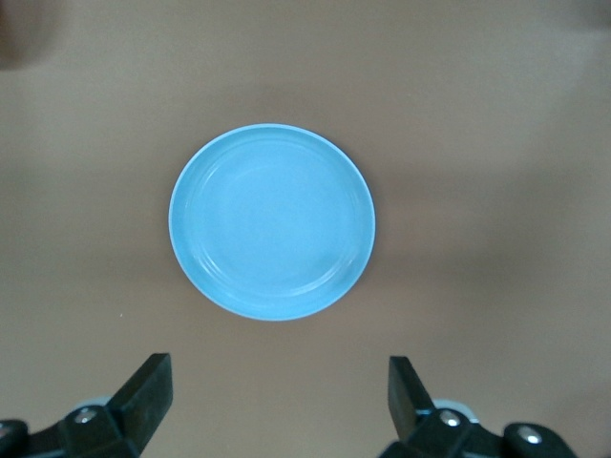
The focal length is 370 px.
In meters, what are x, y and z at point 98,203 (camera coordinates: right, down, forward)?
(-0.214, -0.027, 0.376)

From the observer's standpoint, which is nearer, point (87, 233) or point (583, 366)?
point (87, 233)

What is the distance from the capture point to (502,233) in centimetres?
38.2

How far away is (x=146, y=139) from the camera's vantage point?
0.356 meters

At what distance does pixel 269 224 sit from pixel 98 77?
209mm

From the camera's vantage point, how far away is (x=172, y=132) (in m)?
0.354

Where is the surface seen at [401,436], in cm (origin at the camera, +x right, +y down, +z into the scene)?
(3.2, 7.2, 12.7)

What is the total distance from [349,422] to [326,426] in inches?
1.21

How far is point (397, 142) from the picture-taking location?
1.165ft

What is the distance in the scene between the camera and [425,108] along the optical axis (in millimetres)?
345

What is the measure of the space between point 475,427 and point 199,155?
31.3cm

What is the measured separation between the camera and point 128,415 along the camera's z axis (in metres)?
0.114

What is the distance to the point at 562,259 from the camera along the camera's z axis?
390mm

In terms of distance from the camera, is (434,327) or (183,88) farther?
(434,327)

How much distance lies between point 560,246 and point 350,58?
0.291m

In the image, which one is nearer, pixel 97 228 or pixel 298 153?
pixel 298 153

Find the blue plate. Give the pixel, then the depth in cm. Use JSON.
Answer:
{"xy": [273, 220], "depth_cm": 37.7}

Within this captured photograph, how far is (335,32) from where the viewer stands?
12.84 inches
